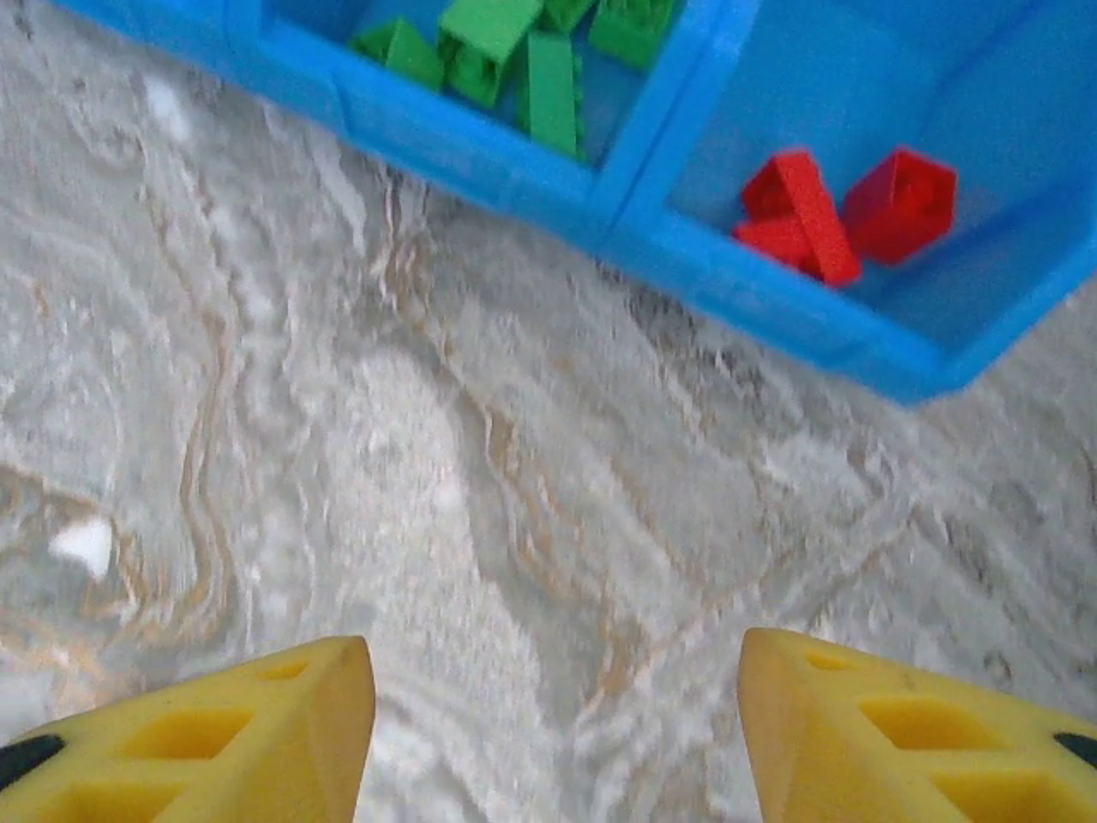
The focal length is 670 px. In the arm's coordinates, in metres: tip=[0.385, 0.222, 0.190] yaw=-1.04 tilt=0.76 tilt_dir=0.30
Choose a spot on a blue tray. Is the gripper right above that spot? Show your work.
Blue tray: at (981, 84)
Where the gripper would land: (462, 635)
Offset right in the image ≈ 0.241 m
Offset up in the image ≈ 0.249 m
Image right, in the arm's axes = (cos(yaw), sin(yaw)) = (cos(-1.04), sin(-1.04)) = (0.506, -0.862)
Image up, in the arm's axes = (-sin(yaw), cos(yaw)) = (0.862, 0.506)
Move = offset right × image right + offset up × image up = 0.241 × (0.506, -0.862) + 0.249 × (0.862, 0.506) = (0.337, -0.082) m
Goal = tip + move = (0.385, 0.222) + (0.337, -0.082) = (0.722, 0.140) m
Length of the move = √(0.337² + (-0.082)²) = 0.347 m
Lined up (within 0.02 m)? 0.347 ≥ 0.02, so no
